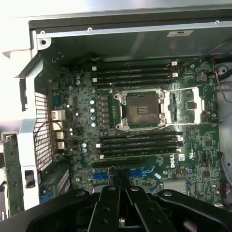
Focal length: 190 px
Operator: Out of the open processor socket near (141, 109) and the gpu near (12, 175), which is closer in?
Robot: The gpu
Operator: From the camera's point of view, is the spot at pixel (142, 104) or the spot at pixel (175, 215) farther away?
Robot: The spot at pixel (142, 104)
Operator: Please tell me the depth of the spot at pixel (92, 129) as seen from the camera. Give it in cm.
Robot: 35.0 centimetres
